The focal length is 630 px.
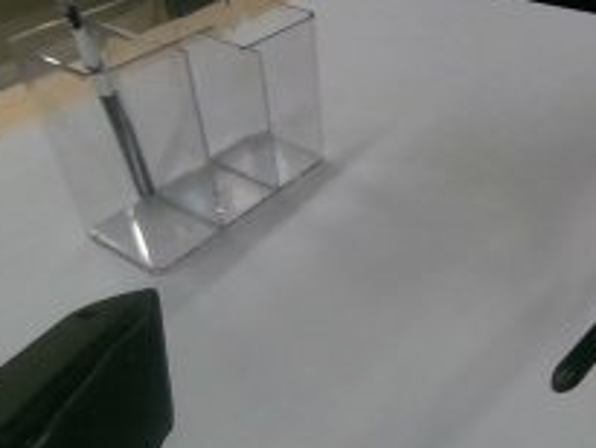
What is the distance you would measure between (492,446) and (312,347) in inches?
3.33

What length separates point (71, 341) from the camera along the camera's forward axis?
0.078 metres

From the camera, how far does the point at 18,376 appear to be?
71 mm

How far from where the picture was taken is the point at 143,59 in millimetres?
259

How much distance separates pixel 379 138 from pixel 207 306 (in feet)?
0.541

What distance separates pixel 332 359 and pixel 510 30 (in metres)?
0.368

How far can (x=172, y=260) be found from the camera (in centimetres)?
31.1

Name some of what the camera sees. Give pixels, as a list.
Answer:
- clear box [193, 112]

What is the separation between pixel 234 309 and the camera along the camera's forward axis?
28.6 cm

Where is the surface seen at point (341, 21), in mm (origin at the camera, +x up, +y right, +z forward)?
(170, 39, 546)

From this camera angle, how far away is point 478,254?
0.985ft

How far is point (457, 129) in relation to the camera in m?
0.395

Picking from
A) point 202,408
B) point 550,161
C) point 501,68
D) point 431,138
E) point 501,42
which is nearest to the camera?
point 202,408

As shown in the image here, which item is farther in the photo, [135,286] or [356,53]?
[356,53]

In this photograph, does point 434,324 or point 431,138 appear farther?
point 431,138

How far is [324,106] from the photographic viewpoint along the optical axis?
430 millimetres

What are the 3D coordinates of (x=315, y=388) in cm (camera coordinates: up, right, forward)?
(-6.5, 0.7, 24.7)

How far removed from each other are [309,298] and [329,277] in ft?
0.052
